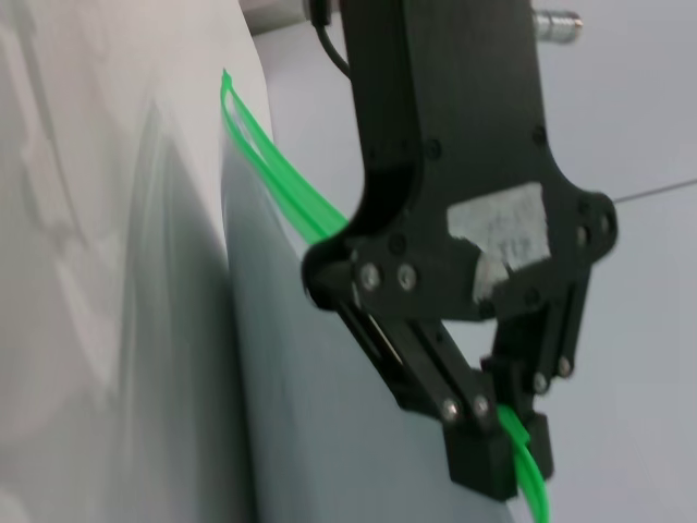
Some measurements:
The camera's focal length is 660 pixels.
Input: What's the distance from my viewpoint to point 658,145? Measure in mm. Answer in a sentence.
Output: The distance from the camera to point 658,145 is 562 mm.
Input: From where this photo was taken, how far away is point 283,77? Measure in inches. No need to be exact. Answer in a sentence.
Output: The distance between the lens and point 283,77 is 29 in.
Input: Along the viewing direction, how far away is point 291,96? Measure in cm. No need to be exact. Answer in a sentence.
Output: Point 291,96 appears at a camera distance of 71 cm.
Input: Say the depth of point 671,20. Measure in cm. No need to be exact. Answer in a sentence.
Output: Relative to the camera, point 671,20 sits at a depth of 62 cm.
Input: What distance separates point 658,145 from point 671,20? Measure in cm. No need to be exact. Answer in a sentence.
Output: The distance separating point 658,145 and point 671,20 is roughly 15 cm.
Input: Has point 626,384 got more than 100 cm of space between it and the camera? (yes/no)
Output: No.
